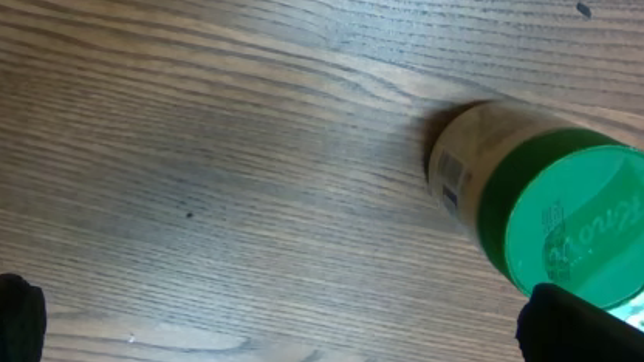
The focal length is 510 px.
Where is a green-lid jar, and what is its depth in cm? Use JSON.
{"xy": [562, 198], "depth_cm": 17.5}
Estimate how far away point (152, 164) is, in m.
0.251
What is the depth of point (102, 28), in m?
0.235
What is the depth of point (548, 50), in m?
0.246
